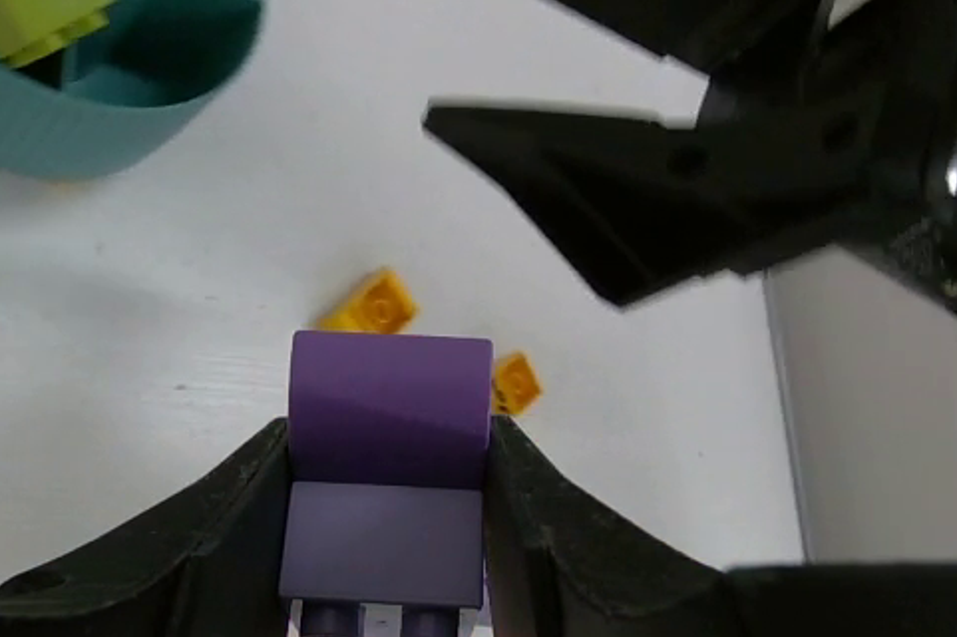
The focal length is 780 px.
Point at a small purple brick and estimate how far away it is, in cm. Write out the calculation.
Position in the image: (386, 409)
Edge pixels: (289, 405), (487, 414)
Size in the image = √((487 − 289)² + (414 − 405)²) = 198 px
True size ≈ 3.2 cm
Depth = focal length × true size / size in the image = 780 × 3.2 / 198 = 12.6 cm
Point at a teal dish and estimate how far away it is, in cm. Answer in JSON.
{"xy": [74, 120], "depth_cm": 27.1}
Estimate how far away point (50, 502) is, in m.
0.319
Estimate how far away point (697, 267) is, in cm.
19.5
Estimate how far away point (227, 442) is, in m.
0.378
